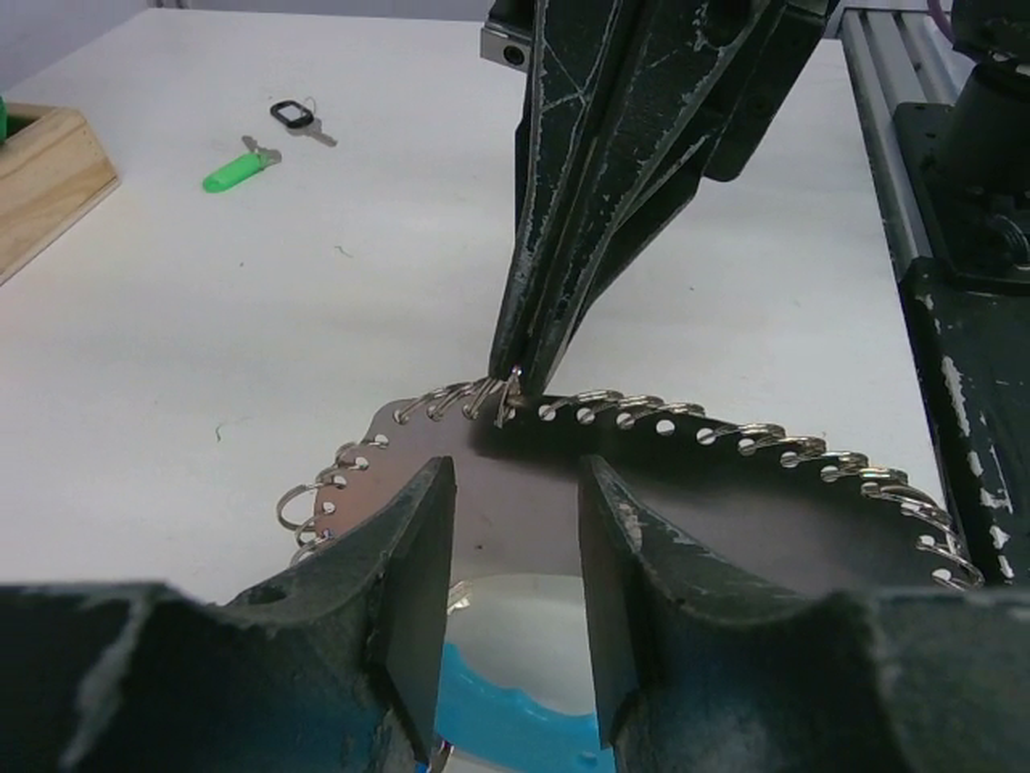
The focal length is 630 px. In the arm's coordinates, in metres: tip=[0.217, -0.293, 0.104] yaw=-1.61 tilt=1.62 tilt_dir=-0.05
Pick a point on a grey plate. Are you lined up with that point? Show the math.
Grey plate: at (531, 501)
Going straight down, the gripper lands at: (526, 542)
Offset right in the image ≈ 0.002 m
Offset up in the image ≈ 0.006 m
Image right, in the arm's axes = (cos(yaw), sin(yaw)) = (cos(-1.61), sin(-1.61)) = (-0.039, -0.999)
Image up, in the arm's axes = (-sin(yaw), cos(yaw)) = (0.999, -0.039)
Move = offset right · image right + offset up · image up = 0.002 · (-0.039, -0.999) + 0.006 · (0.999, -0.039) = (0.006, -0.002) m
Target = tip + move = (0.217, -0.293) + (0.006, -0.002) = (0.223, -0.295) m
Distance to move = √(0.006² + (-0.002)²) = 0.006 m
Lined up (within 0.02 m)? 0.006 < 0.02, so yes
